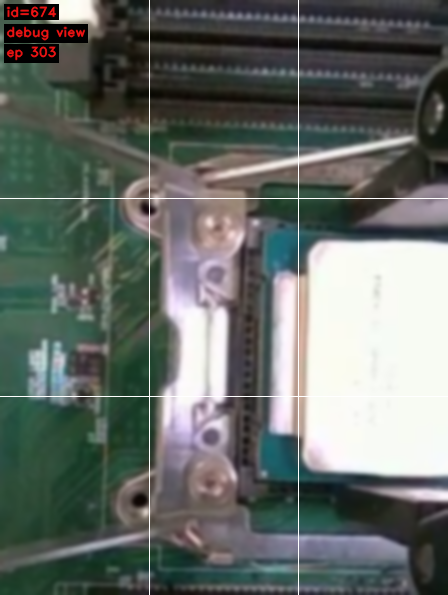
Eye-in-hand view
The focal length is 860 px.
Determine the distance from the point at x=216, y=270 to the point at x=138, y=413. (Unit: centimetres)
3.0

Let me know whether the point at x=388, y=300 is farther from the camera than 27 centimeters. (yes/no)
No.

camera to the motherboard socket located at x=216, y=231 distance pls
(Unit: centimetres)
15.9

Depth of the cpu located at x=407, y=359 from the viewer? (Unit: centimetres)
15.3

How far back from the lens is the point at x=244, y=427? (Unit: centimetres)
15.7

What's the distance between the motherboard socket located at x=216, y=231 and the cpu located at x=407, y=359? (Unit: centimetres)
4.1

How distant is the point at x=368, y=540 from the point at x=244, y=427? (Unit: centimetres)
3.2

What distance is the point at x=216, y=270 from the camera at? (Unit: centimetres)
15.8

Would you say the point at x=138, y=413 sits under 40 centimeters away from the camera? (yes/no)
Yes.

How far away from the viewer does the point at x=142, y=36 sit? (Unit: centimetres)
16.2

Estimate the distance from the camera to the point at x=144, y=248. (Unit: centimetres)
16.3

